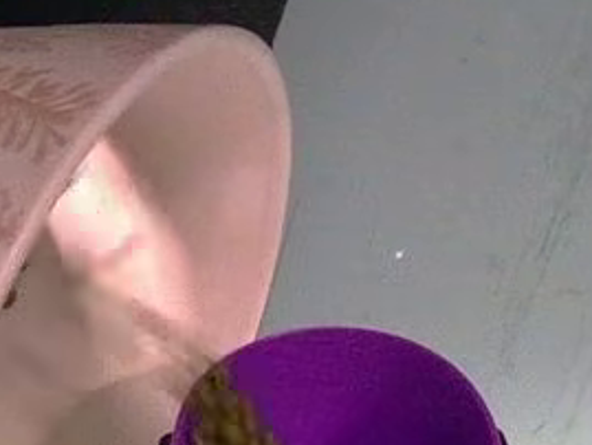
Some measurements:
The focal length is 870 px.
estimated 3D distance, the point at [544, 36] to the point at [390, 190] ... 16 centimetres
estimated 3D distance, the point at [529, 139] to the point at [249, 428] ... 53 centimetres
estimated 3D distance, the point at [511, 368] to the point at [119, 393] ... 46 centimetres
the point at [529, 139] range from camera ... 65 centimetres
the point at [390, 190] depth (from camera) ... 67 centimetres
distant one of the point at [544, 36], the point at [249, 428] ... the point at [544, 36]
